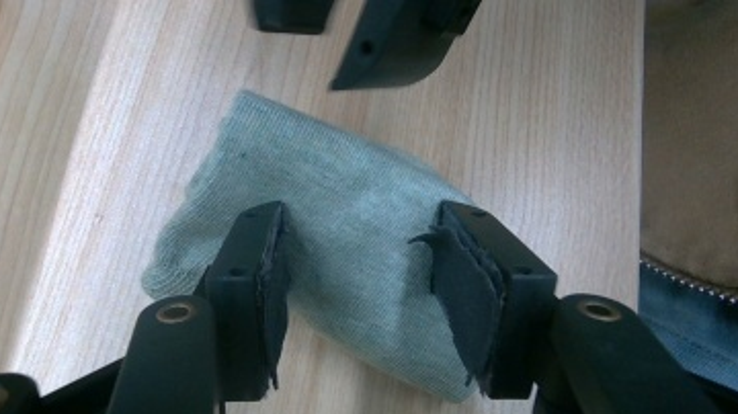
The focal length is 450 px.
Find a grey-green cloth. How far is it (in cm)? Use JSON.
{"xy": [357, 189], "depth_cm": 9.1}
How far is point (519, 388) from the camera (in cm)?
7.7
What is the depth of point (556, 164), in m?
0.13
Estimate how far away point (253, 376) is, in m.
0.07
